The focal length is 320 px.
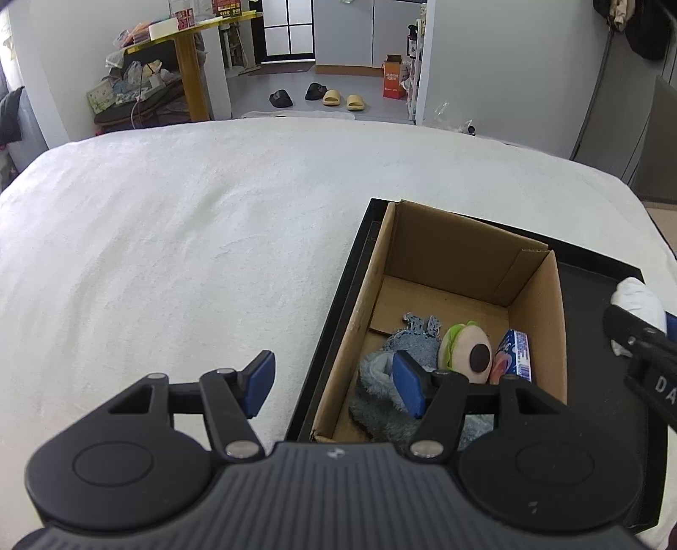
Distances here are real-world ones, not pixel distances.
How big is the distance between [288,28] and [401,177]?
2.538 m

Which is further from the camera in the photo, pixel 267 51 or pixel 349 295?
pixel 267 51

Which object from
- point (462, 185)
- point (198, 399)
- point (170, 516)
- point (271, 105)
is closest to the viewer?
point (170, 516)

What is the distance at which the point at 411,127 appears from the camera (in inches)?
20.16

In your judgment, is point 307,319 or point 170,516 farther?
point 307,319

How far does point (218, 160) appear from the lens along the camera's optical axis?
451 mm

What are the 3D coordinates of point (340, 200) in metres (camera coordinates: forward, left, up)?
(0.377, -0.007, 0.102)

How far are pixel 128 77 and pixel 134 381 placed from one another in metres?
1.276

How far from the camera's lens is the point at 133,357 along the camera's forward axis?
242 millimetres

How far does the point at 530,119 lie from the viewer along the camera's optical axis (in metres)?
1.069

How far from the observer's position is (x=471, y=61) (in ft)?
3.119

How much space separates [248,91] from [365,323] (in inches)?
83.81

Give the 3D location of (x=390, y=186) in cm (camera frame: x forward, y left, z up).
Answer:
(39.6, -7.2, 12.7)

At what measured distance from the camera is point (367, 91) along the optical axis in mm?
1663

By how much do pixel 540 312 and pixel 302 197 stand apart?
29.6 centimetres

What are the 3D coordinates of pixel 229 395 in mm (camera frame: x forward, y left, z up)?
(81, 29, -31)

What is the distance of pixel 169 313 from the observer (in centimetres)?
27.4

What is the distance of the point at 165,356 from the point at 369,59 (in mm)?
2299

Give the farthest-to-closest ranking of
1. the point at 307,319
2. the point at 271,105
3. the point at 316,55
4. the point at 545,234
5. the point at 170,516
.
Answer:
the point at 316,55
the point at 271,105
the point at 545,234
the point at 307,319
the point at 170,516

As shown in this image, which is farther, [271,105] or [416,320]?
[271,105]

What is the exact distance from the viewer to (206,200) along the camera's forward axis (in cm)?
38.7

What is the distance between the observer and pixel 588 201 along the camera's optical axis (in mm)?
392

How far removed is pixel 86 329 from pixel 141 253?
0.115 meters
